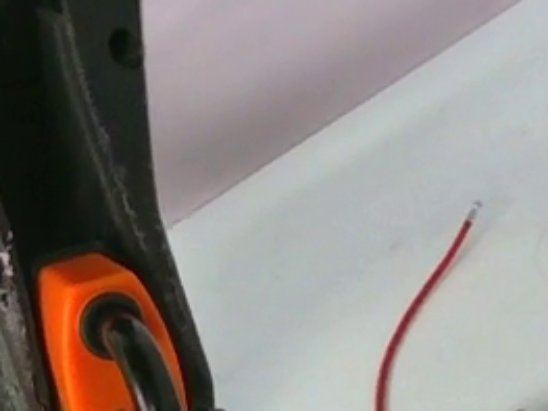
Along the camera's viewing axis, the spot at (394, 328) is 61.7 cm out.
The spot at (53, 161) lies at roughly 20.5 cm from the camera.
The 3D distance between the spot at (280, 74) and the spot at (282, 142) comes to 7.1 cm.
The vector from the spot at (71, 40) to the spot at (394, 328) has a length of 46.1 cm.
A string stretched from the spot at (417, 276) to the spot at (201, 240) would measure 21.1 cm.
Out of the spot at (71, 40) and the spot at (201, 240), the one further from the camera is the spot at (201, 240).
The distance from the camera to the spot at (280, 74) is 84.2 cm.
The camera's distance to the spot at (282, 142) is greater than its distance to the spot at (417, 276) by 23.9 cm.
